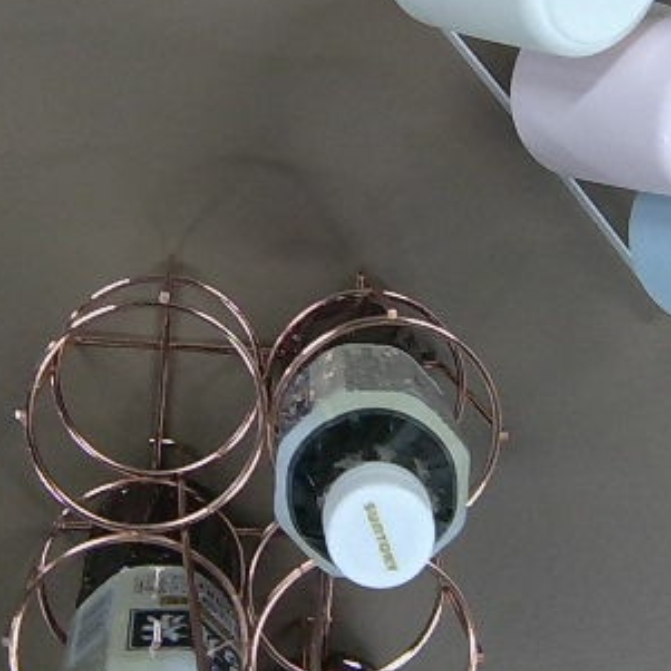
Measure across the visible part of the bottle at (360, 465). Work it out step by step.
Actual size ≈ 6.4 cm
Endpoints: (278, 462), (469, 469)
Size in pixels = √((469 − 278)² + (469 − 462)²) = 191 px
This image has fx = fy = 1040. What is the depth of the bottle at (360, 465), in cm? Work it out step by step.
Depth = focal length × actual size / size in pixels = 1040 × 6.4 / 191 = 34.8 cm
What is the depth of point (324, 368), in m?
0.383
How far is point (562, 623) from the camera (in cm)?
51.7
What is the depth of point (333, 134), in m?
0.490
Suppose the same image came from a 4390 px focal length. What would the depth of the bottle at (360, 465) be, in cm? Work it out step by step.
Depth = focal length × actual size / size in pixels = 4390 × 6.4 / 191 = 147.1 cm
